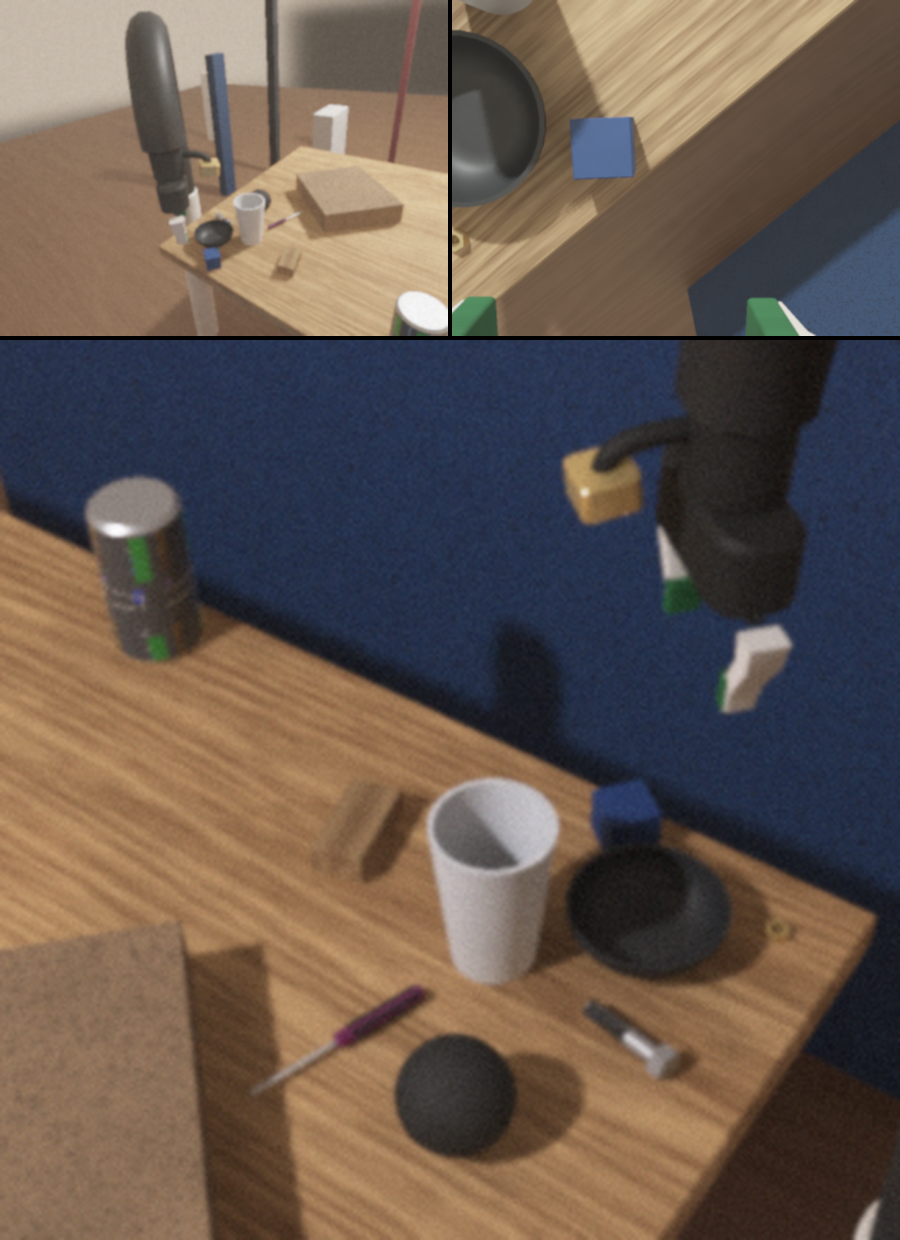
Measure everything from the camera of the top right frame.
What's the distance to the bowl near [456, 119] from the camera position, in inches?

9.1

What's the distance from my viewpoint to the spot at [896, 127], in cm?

91.3

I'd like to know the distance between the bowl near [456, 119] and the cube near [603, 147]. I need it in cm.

10.4

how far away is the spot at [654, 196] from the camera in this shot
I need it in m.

0.921

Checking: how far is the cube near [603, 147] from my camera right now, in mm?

210

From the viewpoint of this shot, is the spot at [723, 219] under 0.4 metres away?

No.

